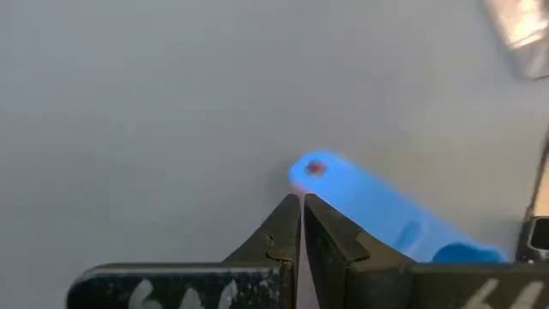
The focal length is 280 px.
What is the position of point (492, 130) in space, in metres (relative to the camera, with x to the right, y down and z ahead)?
(0.244, -0.030, 0.311)

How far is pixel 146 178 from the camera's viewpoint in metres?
0.14

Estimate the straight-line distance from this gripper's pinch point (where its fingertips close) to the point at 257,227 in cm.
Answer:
5.7

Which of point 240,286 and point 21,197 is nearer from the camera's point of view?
point 240,286

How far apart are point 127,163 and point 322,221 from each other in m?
0.10

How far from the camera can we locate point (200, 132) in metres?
0.15

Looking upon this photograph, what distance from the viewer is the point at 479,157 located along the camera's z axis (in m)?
0.29

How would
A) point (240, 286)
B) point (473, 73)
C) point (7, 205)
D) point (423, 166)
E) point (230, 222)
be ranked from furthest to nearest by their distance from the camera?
point (473, 73) > point (423, 166) > point (230, 222) > point (7, 205) > point (240, 286)

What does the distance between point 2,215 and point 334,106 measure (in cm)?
18.6

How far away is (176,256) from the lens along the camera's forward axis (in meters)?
0.14

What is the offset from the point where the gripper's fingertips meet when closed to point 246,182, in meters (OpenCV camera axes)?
(-0.027, -0.005, 0.050)

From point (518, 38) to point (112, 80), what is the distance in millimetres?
446

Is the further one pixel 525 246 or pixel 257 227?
pixel 525 246

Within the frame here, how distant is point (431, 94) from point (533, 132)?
0.22 metres

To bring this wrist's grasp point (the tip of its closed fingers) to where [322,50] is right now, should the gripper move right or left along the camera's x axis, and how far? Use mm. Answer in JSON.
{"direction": "right", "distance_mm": 24}

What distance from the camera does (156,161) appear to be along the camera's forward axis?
0.454 ft

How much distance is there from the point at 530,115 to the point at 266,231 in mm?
464

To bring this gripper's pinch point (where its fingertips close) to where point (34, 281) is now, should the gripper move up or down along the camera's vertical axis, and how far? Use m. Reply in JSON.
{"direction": "down", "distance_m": 0.030}

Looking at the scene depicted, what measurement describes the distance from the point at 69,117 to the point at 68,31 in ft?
0.14

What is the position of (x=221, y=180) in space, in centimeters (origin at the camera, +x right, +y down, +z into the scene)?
(-3.0, 1.3, 15.3)

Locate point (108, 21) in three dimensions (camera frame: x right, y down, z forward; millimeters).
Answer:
(-84, -68, 138)

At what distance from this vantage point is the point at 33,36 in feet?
0.40

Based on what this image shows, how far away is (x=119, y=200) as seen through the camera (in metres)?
0.13

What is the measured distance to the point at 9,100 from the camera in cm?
11.5

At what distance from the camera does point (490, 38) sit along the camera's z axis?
35.0cm

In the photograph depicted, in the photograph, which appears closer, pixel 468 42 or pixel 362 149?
pixel 362 149

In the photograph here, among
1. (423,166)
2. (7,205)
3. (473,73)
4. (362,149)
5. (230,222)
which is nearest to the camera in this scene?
(7,205)
